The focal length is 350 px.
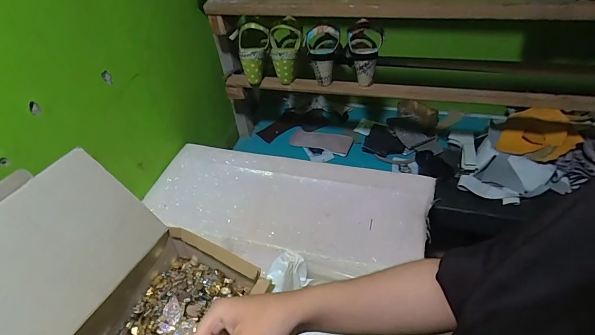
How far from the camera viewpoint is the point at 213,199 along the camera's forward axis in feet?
2.562

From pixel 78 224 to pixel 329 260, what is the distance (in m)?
0.420

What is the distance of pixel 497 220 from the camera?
0.826 m

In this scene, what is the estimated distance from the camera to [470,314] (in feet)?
0.909

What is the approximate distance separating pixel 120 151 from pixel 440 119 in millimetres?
904

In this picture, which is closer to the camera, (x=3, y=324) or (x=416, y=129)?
(x=3, y=324)

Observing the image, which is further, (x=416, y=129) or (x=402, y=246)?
(x=416, y=129)

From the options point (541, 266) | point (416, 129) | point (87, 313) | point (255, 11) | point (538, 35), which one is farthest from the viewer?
point (416, 129)

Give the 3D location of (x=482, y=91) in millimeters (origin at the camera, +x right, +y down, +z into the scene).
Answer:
(402, -166, 766)

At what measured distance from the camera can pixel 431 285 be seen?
0.377 meters

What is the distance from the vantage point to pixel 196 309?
566 millimetres

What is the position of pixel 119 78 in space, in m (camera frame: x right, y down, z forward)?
(-0.328, -0.164, 0.647)

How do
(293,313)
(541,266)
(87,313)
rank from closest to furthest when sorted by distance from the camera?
(541,266), (293,313), (87,313)

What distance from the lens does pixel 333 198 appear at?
0.747m

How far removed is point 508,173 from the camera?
2.804 ft

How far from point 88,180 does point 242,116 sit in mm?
569

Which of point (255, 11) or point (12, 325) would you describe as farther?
point (255, 11)

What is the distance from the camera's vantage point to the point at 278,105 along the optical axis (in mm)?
1271

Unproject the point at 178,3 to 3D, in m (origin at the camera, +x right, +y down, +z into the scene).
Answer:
(-0.267, -0.367, 0.789)

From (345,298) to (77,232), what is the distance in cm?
40.8

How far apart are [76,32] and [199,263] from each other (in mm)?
441

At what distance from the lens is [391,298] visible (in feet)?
1.192

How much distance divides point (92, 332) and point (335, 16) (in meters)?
0.694
